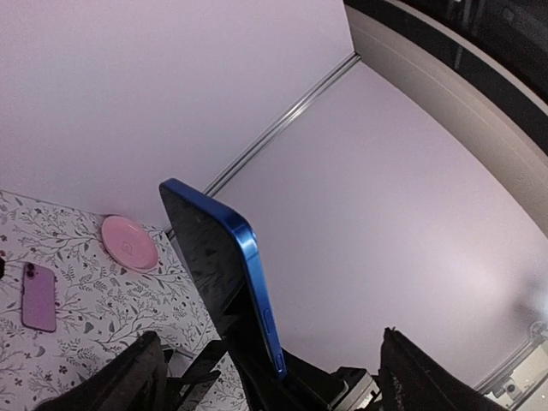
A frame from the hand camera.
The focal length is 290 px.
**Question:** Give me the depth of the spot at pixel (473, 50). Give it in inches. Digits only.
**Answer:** 57.7

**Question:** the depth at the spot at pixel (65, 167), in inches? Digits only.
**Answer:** 22.8

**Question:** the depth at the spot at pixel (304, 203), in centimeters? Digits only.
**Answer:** 88.6

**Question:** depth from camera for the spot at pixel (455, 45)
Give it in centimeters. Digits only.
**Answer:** 188.0

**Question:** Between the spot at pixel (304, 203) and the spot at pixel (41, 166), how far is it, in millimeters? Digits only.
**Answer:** 730

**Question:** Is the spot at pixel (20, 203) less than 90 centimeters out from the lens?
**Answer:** yes

